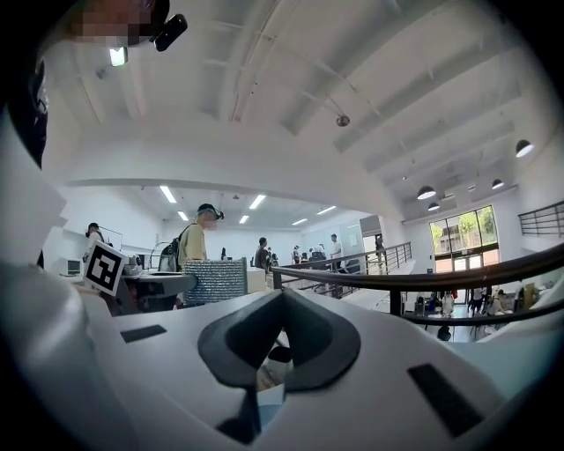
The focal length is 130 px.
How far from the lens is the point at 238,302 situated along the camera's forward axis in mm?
79

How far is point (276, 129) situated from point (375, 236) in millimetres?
5104

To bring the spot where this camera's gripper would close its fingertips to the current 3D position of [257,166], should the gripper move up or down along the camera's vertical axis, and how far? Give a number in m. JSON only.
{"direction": "up", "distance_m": 1.006}

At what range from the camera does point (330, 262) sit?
7.879ft

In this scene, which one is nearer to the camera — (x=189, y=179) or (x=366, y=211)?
(x=189, y=179)

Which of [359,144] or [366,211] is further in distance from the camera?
[366,211]

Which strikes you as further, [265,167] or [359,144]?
[359,144]

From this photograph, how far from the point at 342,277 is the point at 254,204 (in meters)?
3.945

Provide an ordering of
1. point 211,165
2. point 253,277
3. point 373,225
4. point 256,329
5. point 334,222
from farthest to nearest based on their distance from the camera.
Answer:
point 334,222 > point 373,225 > point 211,165 > point 253,277 > point 256,329

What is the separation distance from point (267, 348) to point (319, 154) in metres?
3.410

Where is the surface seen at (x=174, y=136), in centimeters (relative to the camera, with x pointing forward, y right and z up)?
(146.9, -165.6, 134.4)

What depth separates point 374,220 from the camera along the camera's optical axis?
4.765 meters

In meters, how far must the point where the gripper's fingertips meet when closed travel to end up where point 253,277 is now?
1.500

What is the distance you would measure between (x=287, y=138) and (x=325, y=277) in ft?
8.851

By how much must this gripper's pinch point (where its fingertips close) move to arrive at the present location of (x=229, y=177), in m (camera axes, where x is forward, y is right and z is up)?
(1.662, -0.763, 0.732)

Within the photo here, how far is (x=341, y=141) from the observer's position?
3030 millimetres

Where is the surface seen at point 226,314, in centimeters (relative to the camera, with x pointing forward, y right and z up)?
(6.0, -3.0, -4.8)

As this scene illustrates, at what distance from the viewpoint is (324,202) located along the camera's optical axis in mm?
2718

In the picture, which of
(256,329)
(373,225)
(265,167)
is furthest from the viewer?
(373,225)

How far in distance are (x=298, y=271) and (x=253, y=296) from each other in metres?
1.333

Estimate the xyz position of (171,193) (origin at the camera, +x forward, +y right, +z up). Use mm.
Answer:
(3095, -3207, 904)

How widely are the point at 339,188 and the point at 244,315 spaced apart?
10.923 ft

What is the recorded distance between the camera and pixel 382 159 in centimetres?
334.8

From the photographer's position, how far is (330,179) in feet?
9.437

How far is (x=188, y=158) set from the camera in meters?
1.526

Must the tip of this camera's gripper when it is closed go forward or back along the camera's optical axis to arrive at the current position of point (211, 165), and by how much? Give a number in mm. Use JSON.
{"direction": "forward", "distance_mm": 1568}

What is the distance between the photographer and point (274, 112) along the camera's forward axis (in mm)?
2146
